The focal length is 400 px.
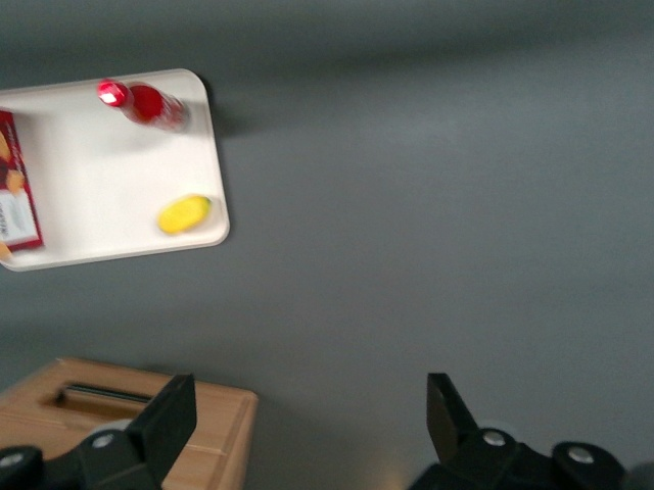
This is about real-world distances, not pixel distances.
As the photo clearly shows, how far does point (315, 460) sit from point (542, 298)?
19.41 inches

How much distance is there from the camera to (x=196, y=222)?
0.593 m

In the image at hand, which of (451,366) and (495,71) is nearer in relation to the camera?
(495,71)

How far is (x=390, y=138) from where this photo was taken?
0.614m

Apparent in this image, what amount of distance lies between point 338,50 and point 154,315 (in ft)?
1.684

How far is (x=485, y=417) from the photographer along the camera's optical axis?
707mm

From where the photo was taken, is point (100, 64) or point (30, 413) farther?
point (100, 64)

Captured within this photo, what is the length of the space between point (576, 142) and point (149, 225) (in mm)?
693

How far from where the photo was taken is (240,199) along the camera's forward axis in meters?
0.622

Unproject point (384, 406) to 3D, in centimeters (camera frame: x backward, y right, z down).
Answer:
(-69.4, 9.4, 28.6)

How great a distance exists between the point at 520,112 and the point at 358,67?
264 mm

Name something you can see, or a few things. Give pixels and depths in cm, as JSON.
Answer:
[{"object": "tray", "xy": [102, 162], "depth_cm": 60.0}]

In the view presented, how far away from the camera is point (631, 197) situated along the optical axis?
645mm

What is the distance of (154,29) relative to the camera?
574 millimetres

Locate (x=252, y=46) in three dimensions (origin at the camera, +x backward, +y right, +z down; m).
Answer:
(-0.583, -0.117, -0.297)

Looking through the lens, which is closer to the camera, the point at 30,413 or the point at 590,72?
the point at 30,413

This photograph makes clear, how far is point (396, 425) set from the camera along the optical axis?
0.702 meters

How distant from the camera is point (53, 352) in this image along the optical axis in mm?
651
